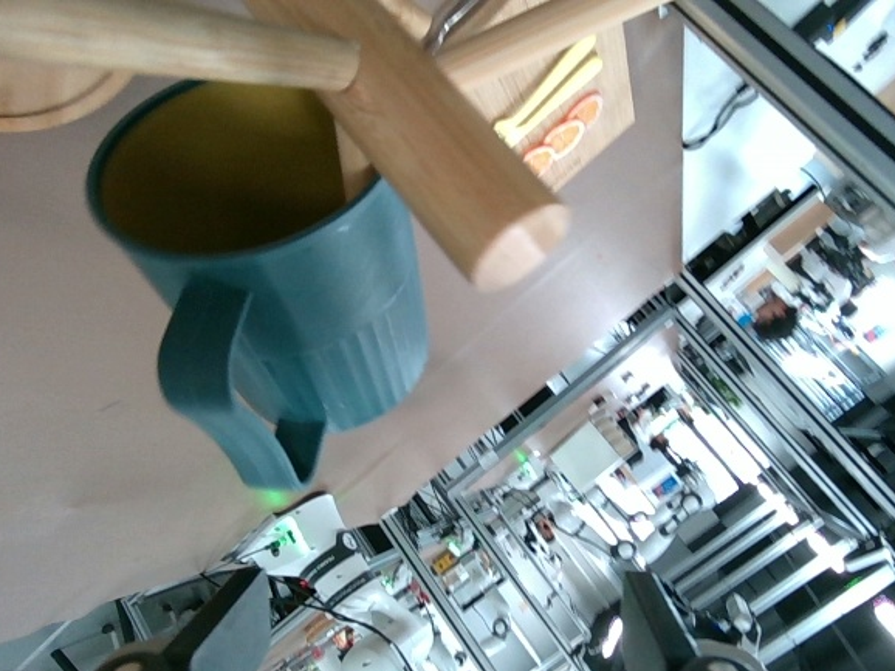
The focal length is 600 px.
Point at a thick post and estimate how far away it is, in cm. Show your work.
Location: (449, 163)
Edges: (366, 155), (453, 84)
Span in the image = sqrt((453 - 366)^2 + (155 - 84)^2) = 112 px
True span ≈ 2.2 cm
Depth = focal length * true span / span in the image = 600 * 2.2 / 112 = 11.8 cm
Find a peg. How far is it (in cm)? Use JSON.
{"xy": [171, 47], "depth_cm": 8.6}
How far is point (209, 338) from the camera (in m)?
0.144
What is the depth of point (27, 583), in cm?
74.5
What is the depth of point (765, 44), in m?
0.524
